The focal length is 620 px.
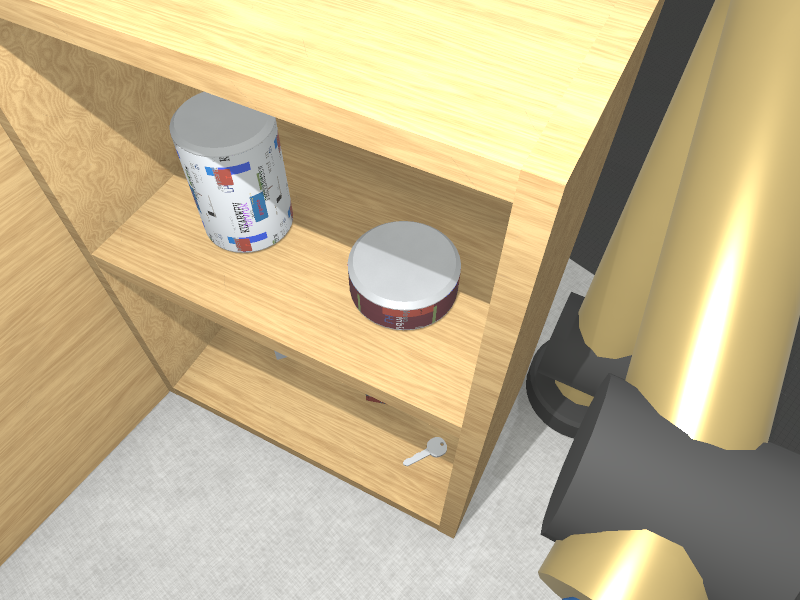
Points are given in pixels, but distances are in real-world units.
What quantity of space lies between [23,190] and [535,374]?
51.5 centimetres

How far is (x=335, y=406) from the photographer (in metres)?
0.688

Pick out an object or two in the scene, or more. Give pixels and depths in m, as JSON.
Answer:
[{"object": "key", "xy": [430, 450], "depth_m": 0.656}]

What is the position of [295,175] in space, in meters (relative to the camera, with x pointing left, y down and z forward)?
(0.095, -0.113, 0.563)

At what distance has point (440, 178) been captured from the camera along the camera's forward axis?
0.535 meters

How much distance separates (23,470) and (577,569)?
0.513 m

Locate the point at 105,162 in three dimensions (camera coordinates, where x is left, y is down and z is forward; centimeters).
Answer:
(22.9, -10.7, 48.3)

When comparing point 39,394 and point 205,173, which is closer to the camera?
point 205,173

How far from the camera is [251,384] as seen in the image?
0.702 m

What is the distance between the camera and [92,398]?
603mm

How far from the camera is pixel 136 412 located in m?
0.676

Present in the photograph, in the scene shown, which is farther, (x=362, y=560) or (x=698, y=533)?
(x=362, y=560)

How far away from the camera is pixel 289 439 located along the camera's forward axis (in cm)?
66.5

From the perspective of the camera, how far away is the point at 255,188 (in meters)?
0.455

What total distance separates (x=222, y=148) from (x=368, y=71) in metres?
0.189

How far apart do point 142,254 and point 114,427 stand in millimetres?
243

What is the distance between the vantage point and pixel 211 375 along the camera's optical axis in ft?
2.324
